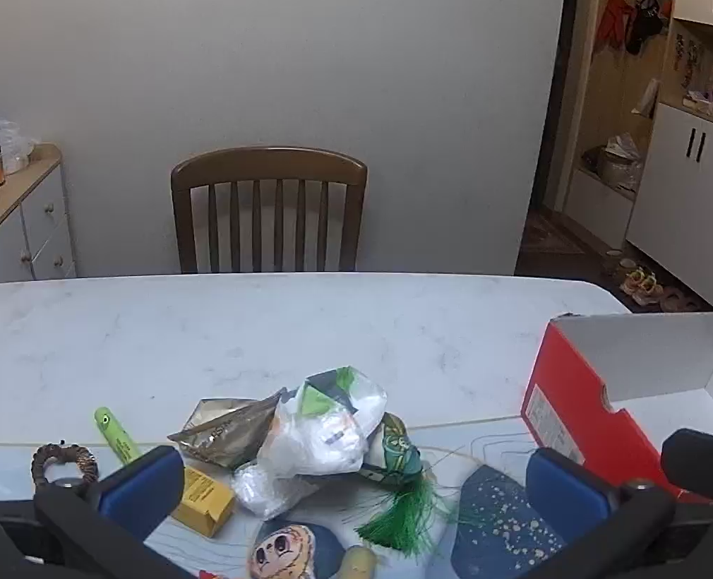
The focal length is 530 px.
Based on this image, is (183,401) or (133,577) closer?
(133,577)

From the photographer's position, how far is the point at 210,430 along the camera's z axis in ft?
1.243

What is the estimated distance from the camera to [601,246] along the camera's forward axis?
2.828 metres

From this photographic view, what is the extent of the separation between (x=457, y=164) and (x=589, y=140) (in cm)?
204.5

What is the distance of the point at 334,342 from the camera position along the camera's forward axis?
22.78 inches

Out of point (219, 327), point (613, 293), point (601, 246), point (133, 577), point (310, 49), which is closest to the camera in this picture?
point (133, 577)

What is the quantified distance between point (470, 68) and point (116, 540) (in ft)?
4.576

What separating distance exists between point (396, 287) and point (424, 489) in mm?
341

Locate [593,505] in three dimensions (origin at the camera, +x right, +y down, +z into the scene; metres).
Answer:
(0.051, 0.045, 0.098)

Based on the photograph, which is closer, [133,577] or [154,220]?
[133,577]

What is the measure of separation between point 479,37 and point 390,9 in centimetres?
24.8

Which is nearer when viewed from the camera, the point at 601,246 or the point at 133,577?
the point at 133,577

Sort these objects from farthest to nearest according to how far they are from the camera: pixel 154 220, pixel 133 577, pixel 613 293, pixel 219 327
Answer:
pixel 613 293 → pixel 154 220 → pixel 219 327 → pixel 133 577

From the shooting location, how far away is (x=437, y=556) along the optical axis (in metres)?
0.347

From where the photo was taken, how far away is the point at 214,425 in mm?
375

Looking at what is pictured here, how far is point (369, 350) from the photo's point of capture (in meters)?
0.573

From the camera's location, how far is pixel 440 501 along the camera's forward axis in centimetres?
39.5

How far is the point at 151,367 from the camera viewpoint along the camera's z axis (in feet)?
1.680

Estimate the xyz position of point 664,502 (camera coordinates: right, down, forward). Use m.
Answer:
(0.058, 0.039, 0.080)

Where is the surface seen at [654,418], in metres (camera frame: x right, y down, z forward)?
(0.325, 0.135, 0.494)

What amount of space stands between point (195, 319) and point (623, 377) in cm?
48.4

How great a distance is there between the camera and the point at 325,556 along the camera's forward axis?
0.342 m

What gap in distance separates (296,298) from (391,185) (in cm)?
80.9
